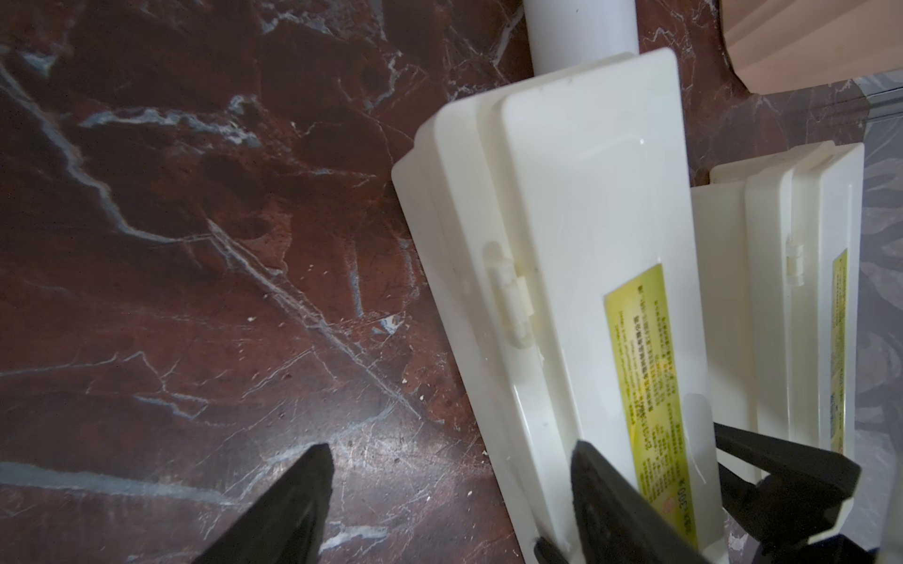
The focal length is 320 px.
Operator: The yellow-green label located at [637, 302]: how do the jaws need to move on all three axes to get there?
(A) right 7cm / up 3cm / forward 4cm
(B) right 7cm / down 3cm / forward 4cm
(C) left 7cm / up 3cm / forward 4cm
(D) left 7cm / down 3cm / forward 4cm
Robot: A
